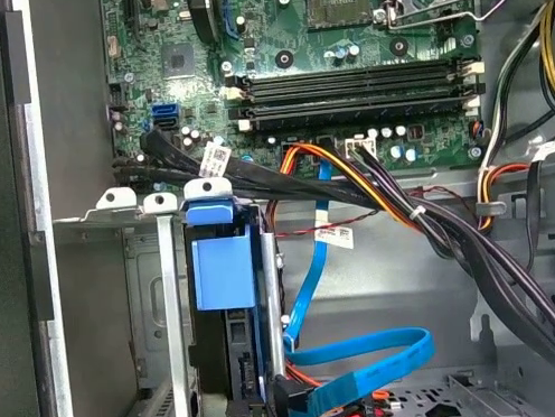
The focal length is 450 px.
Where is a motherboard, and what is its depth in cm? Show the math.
Location: (253, 65)
Edge pixels: (109, 73), (481, 73)
Size in pixels = 481 - 109 = 372 px
Real size ≈ 24.2 cm
Depth = focal length · real size / size in pixels = 450 · 24.2 / 372 = 29.3 cm
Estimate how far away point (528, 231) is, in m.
0.226
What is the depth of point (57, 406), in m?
0.160
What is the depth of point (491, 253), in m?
0.225
